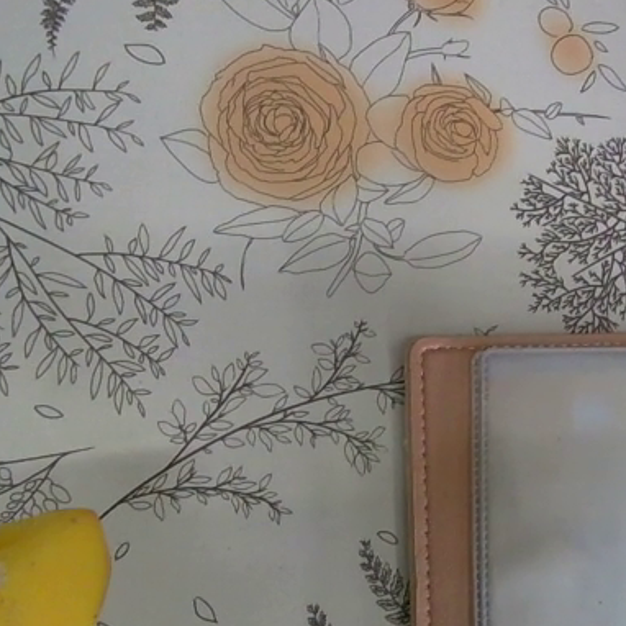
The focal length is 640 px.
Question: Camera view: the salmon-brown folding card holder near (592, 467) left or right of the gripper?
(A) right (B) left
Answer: A

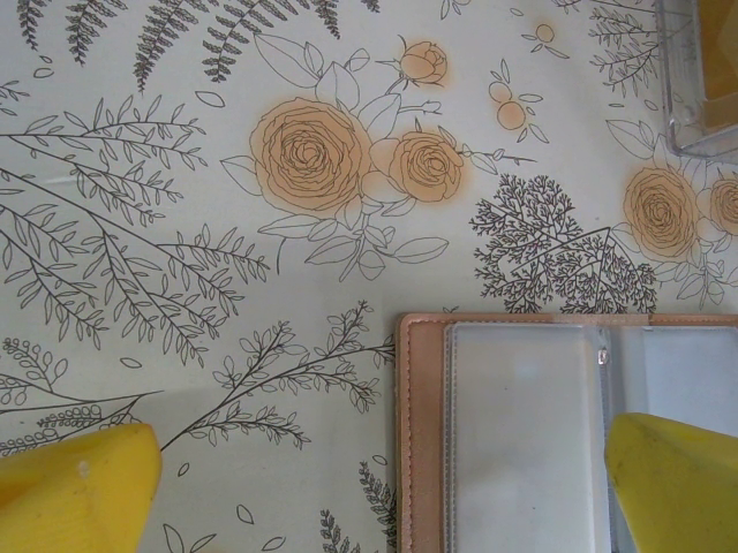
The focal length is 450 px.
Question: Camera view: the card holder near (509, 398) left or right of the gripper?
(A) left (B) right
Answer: B

